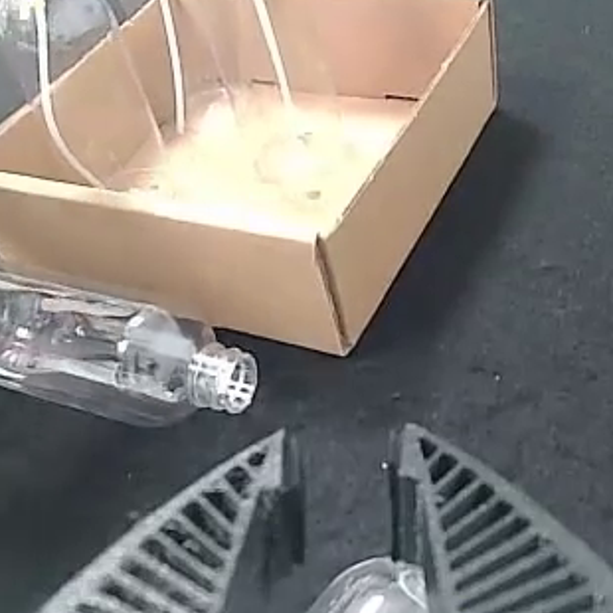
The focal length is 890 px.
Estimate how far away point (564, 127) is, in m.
0.34
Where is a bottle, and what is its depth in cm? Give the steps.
Location: (91, 350)
Endpoints: (74, 406), (108, 293)
Apparent size = √((108 - 74)² + (406 - 293)²) = 118 px
Physical size ≈ 3.6 cm
Depth = focal length · physical size / apparent size = 890 · 3.6 / 118 = 27.2 cm
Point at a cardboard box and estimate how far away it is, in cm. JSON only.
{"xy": [242, 258], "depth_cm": 26.3}
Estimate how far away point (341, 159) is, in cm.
34.7
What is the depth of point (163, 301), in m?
0.30
